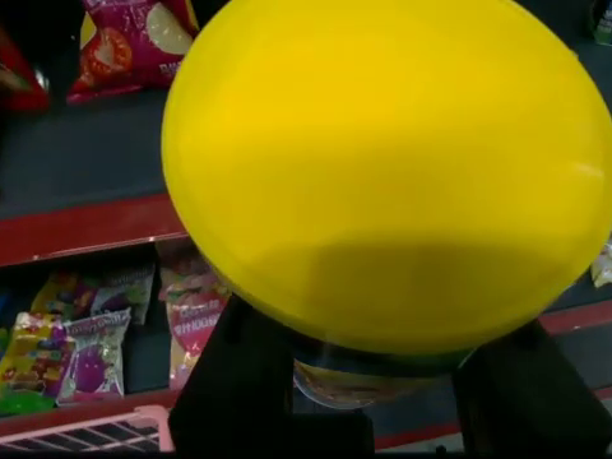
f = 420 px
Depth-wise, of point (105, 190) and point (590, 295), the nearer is point (105, 190).
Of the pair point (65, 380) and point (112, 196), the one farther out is point (65, 380).
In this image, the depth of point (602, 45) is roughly 17.7 inches.
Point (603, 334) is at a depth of 41.5 inches.
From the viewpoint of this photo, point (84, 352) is 27.3 inches away.
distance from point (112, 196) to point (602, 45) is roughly 21.2 inches
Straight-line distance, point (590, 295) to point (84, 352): 33.9 inches.
